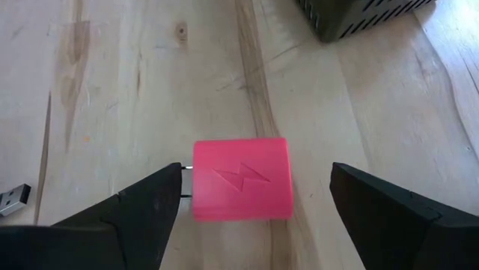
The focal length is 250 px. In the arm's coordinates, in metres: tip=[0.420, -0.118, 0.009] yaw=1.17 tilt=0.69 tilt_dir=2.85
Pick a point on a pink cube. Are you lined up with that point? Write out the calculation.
Pink cube: at (241, 178)
Going straight down, the gripper lands at: (261, 175)
Error right in the picture ≈ -0.007 m
Error up in the picture ≈ -0.003 m
Picture right, in the arm's axes = (cos(yaw), sin(yaw)) = (cos(1.17), sin(1.17)) = (0.390, 0.921)
Picture up, in the arm's axes = (-sin(yaw), cos(yaw)) = (-0.921, 0.390)
Move = error right · picture right + error up · picture up = -0.007 · (0.390, 0.921) + (-0.003) · (-0.921, 0.390) = (0.000, -0.008) m
Target = tip + move = (0.420, -0.118) + (0.000, -0.008) = (0.420, -0.126) m
Distance to move = √(0.000² + (-0.008)²) = 0.008 m
Lined up (within 0.02 m)? 0.008 < 0.02, so yes
